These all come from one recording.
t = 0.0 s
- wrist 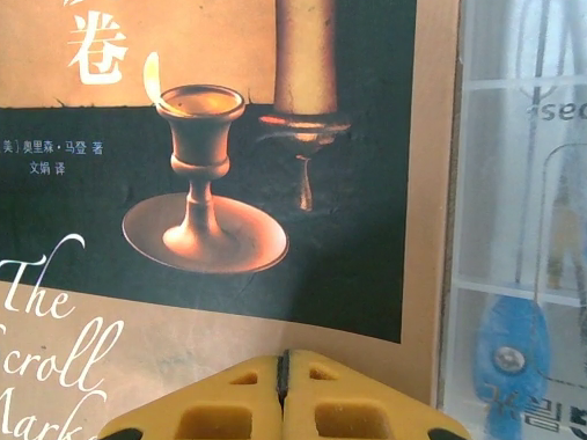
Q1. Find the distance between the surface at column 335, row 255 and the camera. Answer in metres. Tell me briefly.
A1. About 0.086 m from the camera.

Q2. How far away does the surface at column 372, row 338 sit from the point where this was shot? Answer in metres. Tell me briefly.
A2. Roughly 0.086 m.

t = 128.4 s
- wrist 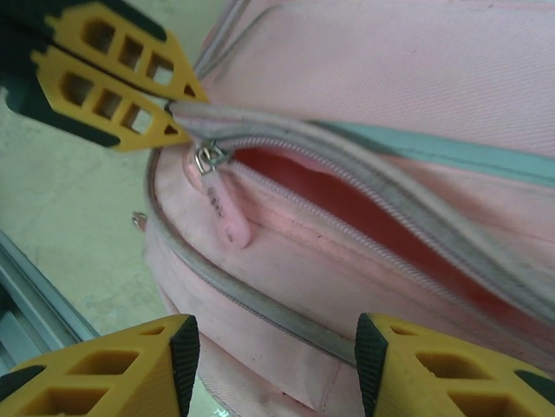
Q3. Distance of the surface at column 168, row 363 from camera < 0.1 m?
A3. yes

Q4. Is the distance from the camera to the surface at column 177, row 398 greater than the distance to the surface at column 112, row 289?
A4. no

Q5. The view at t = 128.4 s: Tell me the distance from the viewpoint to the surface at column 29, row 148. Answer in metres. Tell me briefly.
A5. Estimated at 0.386 m.

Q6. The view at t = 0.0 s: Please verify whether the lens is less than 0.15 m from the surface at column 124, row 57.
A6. yes

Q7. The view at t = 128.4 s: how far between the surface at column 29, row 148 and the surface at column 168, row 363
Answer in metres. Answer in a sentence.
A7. That's roughly 0.422 m.

